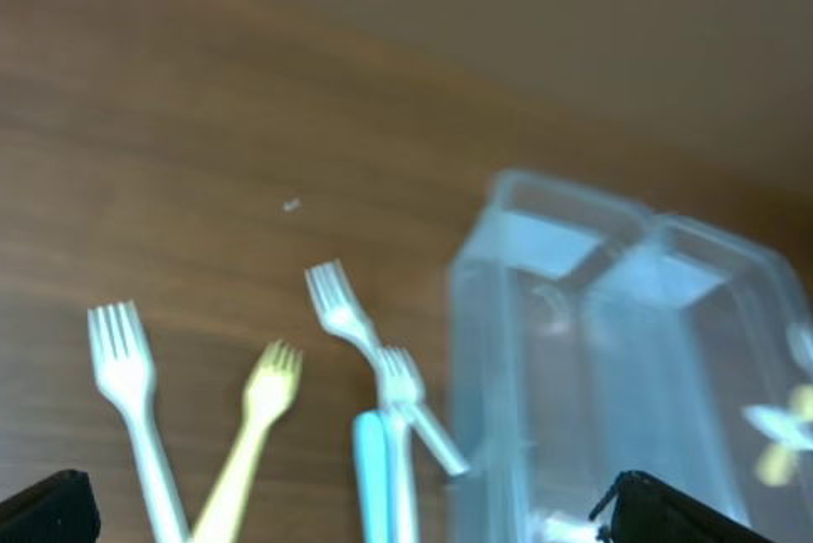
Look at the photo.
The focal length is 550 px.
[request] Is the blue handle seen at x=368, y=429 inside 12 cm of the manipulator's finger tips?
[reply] no
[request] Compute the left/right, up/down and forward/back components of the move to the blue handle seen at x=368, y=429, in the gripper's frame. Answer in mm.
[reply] 8 mm right, 150 mm down, 203 mm forward
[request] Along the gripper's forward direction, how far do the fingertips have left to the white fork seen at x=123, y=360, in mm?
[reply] 197 mm
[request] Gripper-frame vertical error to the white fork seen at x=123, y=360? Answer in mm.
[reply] 95 mm down
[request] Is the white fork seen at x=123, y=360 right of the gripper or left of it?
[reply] left
